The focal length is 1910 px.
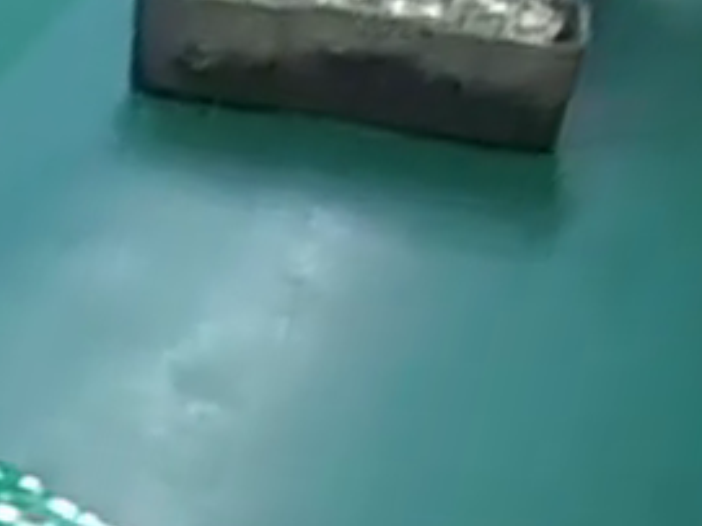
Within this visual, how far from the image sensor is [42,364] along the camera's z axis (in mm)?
595

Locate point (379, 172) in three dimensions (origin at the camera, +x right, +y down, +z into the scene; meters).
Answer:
(0.010, -0.033, 0.708)

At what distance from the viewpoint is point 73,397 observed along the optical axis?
0.595 metres

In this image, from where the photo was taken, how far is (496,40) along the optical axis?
2.277 feet

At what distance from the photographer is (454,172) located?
28.29 inches

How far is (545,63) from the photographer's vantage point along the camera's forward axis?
693mm

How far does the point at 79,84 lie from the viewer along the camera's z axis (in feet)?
2.284

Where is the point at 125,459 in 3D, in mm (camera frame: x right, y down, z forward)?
(-71, 63, 602)

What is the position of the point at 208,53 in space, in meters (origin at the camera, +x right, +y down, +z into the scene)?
(-0.052, -0.076, 0.692)

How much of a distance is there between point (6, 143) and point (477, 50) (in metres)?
0.170

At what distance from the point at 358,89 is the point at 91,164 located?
0.107m

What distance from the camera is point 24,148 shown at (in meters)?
0.673

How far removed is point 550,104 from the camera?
714 millimetres

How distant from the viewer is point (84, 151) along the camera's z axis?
26.86 inches
